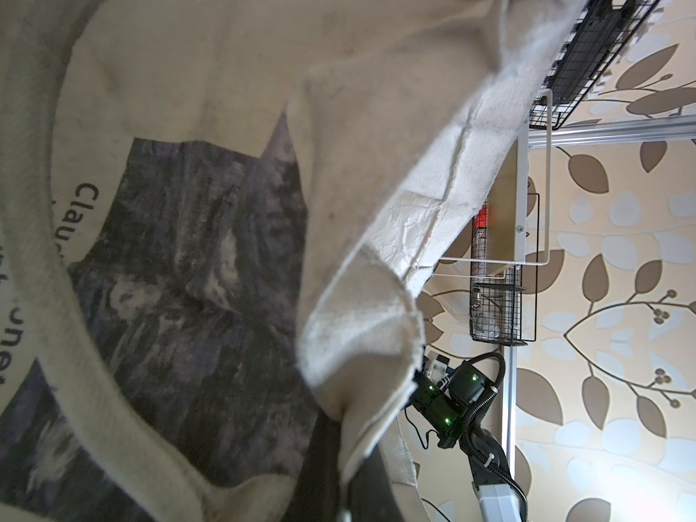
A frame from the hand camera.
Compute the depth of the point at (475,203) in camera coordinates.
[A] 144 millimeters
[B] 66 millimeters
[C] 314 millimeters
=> [A] 144 millimeters
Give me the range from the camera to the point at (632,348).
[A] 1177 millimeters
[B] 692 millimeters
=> [B] 692 millimeters
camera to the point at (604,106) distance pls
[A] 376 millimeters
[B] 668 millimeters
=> [B] 668 millimeters
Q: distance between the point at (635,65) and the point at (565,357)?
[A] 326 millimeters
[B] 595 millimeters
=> [B] 595 millimeters
